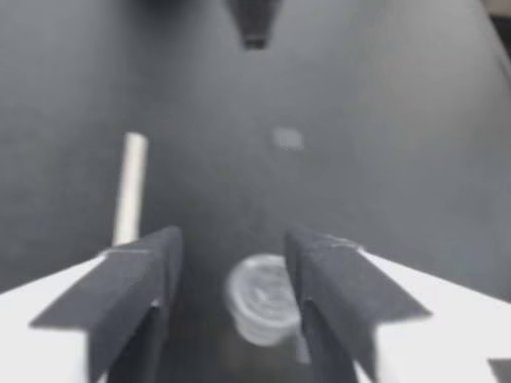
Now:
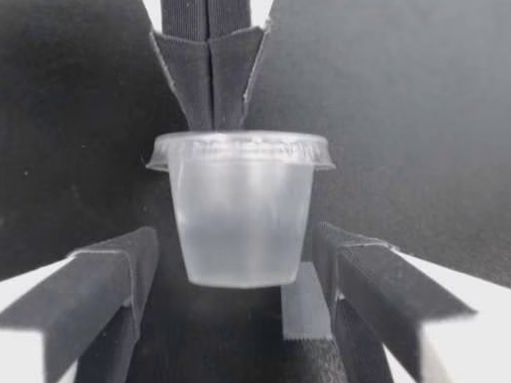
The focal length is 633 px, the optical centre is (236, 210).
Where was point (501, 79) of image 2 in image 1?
[408, 242]
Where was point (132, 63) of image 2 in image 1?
[219, 239]
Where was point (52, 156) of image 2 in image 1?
[185, 281]
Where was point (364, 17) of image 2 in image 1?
[333, 215]
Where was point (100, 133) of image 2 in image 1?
[206, 270]
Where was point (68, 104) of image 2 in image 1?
[190, 258]
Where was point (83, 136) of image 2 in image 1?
[198, 271]
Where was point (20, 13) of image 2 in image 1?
[165, 218]
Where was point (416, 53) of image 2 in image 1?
[361, 231]
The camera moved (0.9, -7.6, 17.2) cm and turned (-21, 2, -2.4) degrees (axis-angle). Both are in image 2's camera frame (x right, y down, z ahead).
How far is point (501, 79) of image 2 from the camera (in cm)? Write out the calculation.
In image 1: (408, 242)
Lens distortion: small
With the camera's turn undone = (408, 242) rotated by (21, -2, 2.4) degrees = (395, 11)
Shift in x = 395 − 501 = -106 px
Pixels from centre = 395 − 236 = 159 px
Depth = (focal length × move right − pixels from centre × move ahead) ÷ shift = (633 × 0.9 − 159 × 17.2) ÷ (-106) = (569.7 − 2734.8) ÷ (-106) = -2165.1 ÷ (-106) = 20.4 cm
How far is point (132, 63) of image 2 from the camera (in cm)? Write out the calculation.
In image 1: (219, 239)
Lens distortion: small
With the camera's turn undone = (219, 239) rotated by (21, -2, 2.4) degrees = (199, -2)
Shift in x = 199 − 132 = 67 px
Pixels from centre = 199 − 236 = -37 px
Depth = (focal length × move right − pixels from centre × move ahead) ÷ shift = (633 × 0.9 − (-37) × 17.2) ÷ 67 = (569.7 − (-636.4)) ÷ 67 = 1206.1 ÷ 67 = 18.0 cm
